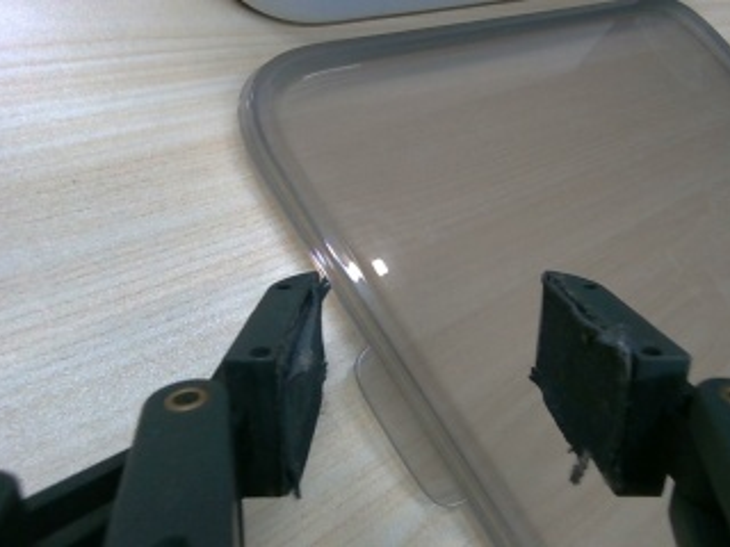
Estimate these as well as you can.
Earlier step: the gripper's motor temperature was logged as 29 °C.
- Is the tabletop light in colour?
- Yes, the tabletop is a pale wood colour.
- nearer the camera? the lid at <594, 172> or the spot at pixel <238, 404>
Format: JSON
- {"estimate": "spot at pixel <238, 404>"}
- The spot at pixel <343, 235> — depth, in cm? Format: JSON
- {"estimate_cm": 14.6}
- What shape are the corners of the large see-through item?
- Rounded
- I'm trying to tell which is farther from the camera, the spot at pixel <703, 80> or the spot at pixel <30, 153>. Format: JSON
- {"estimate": "spot at pixel <703, 80>"}
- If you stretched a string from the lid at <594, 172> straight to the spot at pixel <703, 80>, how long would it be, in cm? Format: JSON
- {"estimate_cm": 14.5}
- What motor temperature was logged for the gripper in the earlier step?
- The logged motor temperature was 29 °C.
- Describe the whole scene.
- A translucent grey plastic item with a raised rim and a small tab lies on a pale wood-grain surface. Two dark gripper fingers with worn pads reach in from the lower left and right. Part of another greyish object shows at the top edge.
